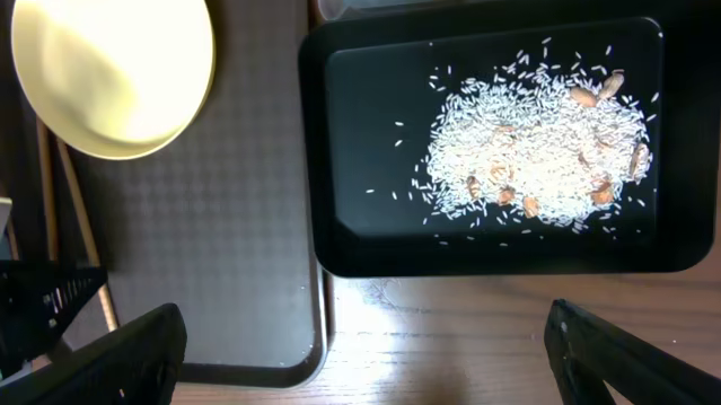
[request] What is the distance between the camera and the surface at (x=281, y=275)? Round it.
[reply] 33cm.
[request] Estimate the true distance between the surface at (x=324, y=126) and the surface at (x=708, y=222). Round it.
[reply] 28cm.
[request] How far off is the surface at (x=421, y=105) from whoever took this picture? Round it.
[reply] 29cm.
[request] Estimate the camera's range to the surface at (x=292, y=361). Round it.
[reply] 34cm.
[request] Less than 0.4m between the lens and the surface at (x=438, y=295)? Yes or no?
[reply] Yes.
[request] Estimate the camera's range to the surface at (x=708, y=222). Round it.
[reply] 25cm.
